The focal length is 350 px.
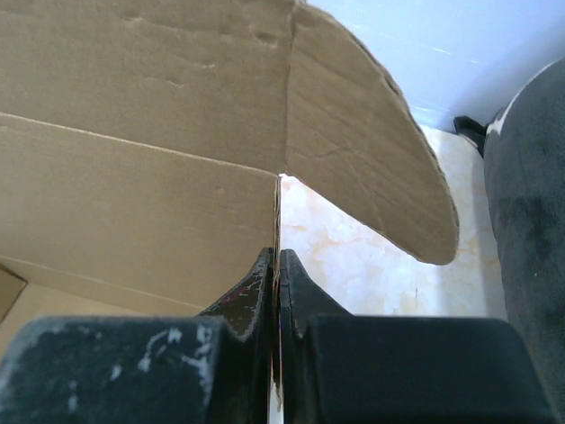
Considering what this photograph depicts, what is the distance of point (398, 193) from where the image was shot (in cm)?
9.7

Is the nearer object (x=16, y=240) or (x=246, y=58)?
(x=246, y=58)

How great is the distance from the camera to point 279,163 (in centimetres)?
11.1

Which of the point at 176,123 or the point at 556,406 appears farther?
the point at 556,406

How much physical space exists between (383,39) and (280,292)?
42.0 centimetres

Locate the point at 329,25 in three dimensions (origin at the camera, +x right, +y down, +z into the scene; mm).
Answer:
(10, -40, 75)

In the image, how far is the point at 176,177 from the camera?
0.13 metres

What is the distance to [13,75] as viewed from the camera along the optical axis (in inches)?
4.31

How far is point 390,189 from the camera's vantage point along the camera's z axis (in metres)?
0.10

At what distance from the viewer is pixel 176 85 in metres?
0.10

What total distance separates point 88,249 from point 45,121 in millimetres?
121

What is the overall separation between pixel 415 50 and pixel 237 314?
17.44 inches

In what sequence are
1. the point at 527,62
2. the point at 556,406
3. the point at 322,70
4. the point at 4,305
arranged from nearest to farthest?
the point at 322,70
the point at 556,406
the point at 4,305
the point at 527,62

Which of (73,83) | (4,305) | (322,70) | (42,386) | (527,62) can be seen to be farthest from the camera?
(527,62)

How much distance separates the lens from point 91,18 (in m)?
0.09

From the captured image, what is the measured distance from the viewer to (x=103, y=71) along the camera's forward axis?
0.327ft

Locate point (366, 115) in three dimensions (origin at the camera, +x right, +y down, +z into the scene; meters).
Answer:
(0.021, -0.023, 0.086)

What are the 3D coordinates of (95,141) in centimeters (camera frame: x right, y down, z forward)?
(-6.7, -2.5, 12.7)

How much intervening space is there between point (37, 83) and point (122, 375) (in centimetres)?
11.5

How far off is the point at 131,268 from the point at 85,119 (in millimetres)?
136

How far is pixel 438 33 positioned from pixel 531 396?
45.8cm

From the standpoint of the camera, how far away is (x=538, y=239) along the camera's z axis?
26.4 centimetres
